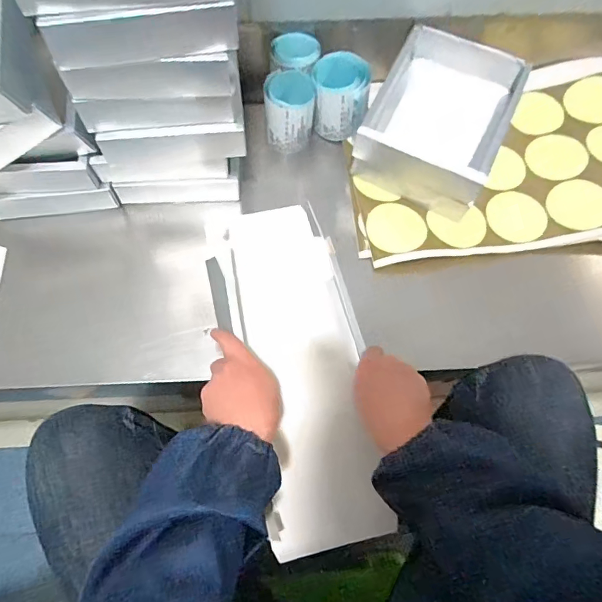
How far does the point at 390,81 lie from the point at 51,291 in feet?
1.957

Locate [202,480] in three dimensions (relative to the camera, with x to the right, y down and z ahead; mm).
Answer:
(-77, 140, 339)

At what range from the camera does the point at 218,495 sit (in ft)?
1.099

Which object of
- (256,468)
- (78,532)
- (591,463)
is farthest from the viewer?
(591,463)

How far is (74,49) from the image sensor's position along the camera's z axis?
38.9 centimetres

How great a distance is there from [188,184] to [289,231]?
14.6 cm

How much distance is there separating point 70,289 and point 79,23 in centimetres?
46.8

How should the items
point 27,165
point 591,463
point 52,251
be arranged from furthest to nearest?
point 52,251 > point 27,165 > point 591,463

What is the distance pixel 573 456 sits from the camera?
43.6 cm

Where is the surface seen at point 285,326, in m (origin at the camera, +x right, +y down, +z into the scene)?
(-0.020, 0.032, 0.547)

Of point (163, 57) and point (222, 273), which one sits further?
point (222, 273)

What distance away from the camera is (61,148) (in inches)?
20.22

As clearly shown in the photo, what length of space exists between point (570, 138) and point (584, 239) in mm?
156

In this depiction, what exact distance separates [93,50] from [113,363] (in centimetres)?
58.9

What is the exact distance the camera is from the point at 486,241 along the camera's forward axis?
0.619 meters

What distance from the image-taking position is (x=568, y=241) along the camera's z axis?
0.614 m

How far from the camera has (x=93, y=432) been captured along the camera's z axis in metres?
0.441

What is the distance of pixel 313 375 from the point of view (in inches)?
20.77

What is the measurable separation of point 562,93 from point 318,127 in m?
0.389

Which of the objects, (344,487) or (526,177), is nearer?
(344,487)

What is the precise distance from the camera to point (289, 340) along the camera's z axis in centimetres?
54.1

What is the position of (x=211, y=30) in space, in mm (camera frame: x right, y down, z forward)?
(-80, -239, 403)
